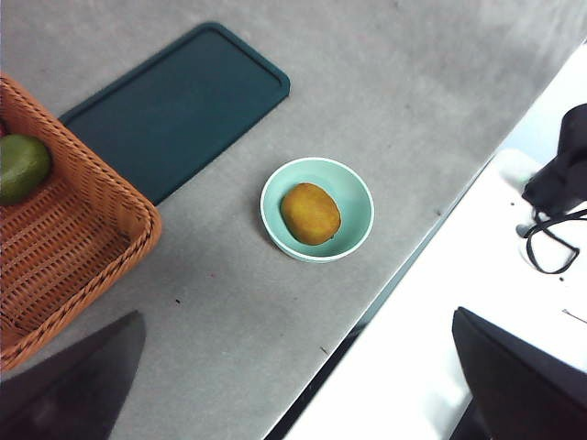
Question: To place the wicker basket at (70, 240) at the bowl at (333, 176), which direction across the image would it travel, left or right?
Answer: right

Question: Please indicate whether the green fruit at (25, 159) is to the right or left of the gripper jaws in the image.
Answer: left

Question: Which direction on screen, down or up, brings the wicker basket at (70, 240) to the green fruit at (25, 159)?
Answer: up

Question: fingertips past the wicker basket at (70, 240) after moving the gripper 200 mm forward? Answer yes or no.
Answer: no

